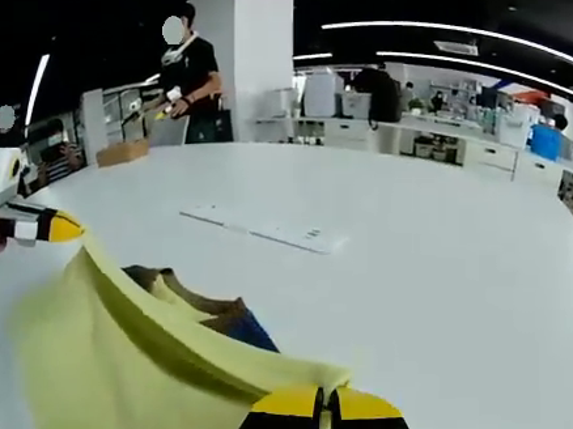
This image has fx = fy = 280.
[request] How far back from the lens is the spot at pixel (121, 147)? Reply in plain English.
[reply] 1.17 meters.
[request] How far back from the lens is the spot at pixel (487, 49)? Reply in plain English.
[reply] 3.97 meters.
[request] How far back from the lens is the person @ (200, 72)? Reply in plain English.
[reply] 1.54 meters.
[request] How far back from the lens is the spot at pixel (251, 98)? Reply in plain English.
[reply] 2.94 meters.
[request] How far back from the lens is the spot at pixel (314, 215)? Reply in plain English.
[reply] 0.42 meters.
